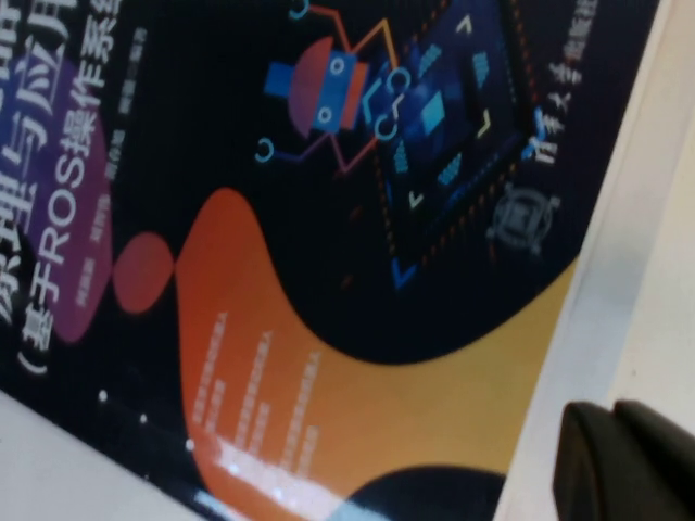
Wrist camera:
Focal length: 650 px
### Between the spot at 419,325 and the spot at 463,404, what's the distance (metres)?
0.024 metres

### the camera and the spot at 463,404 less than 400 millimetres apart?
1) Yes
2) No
1) Yes

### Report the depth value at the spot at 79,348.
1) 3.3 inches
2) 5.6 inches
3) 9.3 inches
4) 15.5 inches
3) 9.3 inches

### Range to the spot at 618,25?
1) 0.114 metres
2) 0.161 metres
2) 0.161 metres

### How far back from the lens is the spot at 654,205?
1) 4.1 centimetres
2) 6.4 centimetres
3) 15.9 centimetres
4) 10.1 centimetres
3) 15.9 centimetres

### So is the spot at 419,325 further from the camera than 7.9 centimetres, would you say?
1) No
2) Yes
2) Yes

